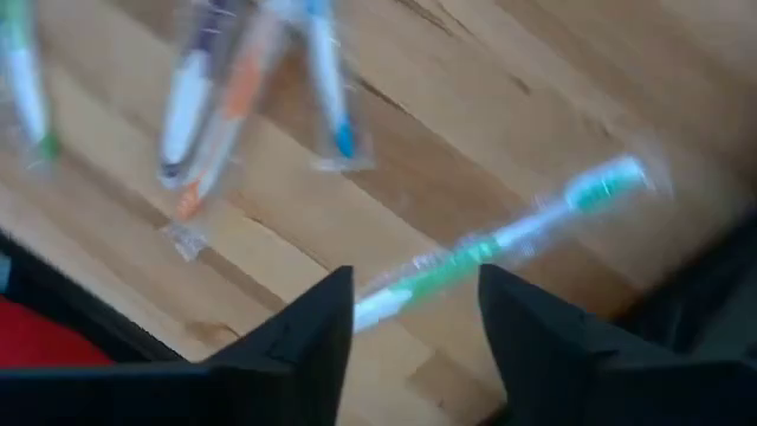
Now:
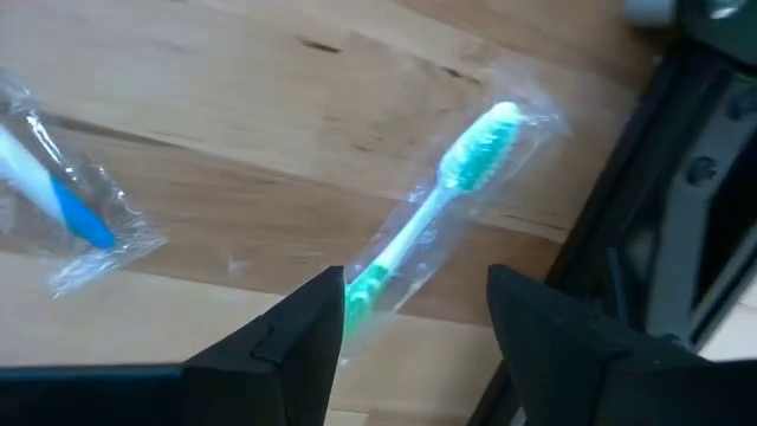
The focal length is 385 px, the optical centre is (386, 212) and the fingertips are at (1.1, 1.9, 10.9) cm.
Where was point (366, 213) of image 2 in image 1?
[501, 200]
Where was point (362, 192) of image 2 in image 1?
[505, 186]
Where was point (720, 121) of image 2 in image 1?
out of view
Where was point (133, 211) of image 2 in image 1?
[368, 142]
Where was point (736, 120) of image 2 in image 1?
out of view
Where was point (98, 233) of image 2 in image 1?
[347, 147]
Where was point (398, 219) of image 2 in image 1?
[521, 214]
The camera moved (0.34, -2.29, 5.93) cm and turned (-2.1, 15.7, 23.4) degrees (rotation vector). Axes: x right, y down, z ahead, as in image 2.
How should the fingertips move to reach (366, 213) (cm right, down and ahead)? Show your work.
Match in image 1: (501, 200)
Lens distortion: small
Without the rotation = (501, 200) rotated by (2.1, -15.7, -23.4) degrees = (379, 165)
Shift in y = 165 - 213 = -48 px
Pixels from centre = 165 - 212 = -47 px
Depth = (focal length × move down - pixels from centre × move ahead) / shift = (385 × (-2.29) - (-47) × 5.93) / (-48) = (-881.65 - (-278.71)) / (-48) = -602.94 / (-48) = 12.6 cm
Right of the camera = (x - centre x) × depth / focal length = (366 - 386) × 12.6 / 385 = -0.7 cm
Down from the camera = (y - centre y) × depth / focal length = (213 - 212) × 12.6 / 385 = 0.0 cm
From the fingertips = (right, down, depth) - fingertips = (-0.7, 0.0, 12.6) - (1.1, 1.9, 10.9) = (-1.8, -1.9, 1.7) cm
Between the fingers? no
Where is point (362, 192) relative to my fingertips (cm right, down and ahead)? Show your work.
Match in image 1: (505, 186)
Lens distortion: small
Without the rotation = (505, 186) rotated by (2.1, -15.7, -23.4) degrees = (377, 151)
Shift in y = 151 - 192 = -41 px
Pixels from centre = 151 - 212 = -61 px
Depth = (focal length × move down - pixels from centre × move ahead) / shift = (385 × (-2.29) - (-61) × 5.93) / (-41) = (-881.65 - (-361.73)) / (-41) = -519.92 / (-41) = 12.7 cm
Right of the camera = (x - centre x) × depth / focal length = (362 - 386) × 12.7 / 385 = -0.8 cm
Down from the camera = (y - centre y) × depth / focal length = (192 - 212) × 12.7 / 385 = -0.7 cm
From the fingertips = (right, down, depth) - fingertips = (-0.8, -0.7, 12.7) - (1.1, 1.9, 10.9) = (-1.9, -2.6, 1.8) cm
Between the fingers? no
